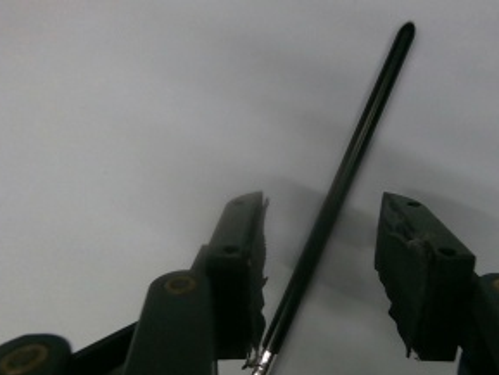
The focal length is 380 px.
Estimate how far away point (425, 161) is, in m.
0.122
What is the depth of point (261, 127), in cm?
12.8
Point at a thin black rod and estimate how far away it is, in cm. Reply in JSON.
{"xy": [304, 272], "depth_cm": 12.1}
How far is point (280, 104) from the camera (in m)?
0.128
